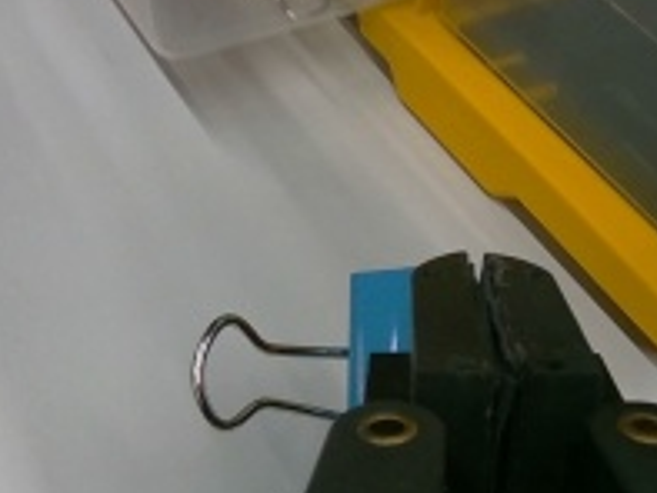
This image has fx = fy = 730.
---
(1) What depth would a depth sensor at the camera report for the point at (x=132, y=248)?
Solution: ~19.3 cm.
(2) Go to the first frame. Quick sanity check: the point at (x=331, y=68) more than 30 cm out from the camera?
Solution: No.
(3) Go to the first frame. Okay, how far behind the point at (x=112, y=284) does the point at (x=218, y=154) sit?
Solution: ~3.2 cm.
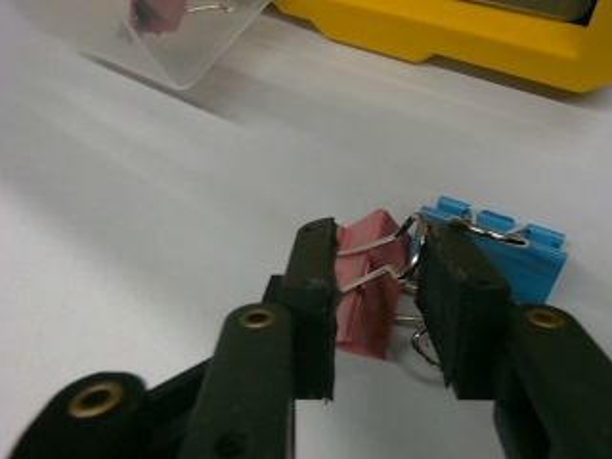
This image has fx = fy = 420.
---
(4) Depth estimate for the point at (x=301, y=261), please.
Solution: ~8.5 cm.
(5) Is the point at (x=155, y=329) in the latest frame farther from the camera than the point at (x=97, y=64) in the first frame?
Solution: No.
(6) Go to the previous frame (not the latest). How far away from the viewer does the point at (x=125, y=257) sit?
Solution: ~19.1 cm.
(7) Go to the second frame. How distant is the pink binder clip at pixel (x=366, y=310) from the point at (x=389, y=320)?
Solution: ~1.3 cm.
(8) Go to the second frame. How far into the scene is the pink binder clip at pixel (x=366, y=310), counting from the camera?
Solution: ~11.8 cm.
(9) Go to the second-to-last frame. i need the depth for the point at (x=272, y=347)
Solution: ~17.3 cm.
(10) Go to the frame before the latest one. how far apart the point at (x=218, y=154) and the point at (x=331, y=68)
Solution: ~5.6 cm.
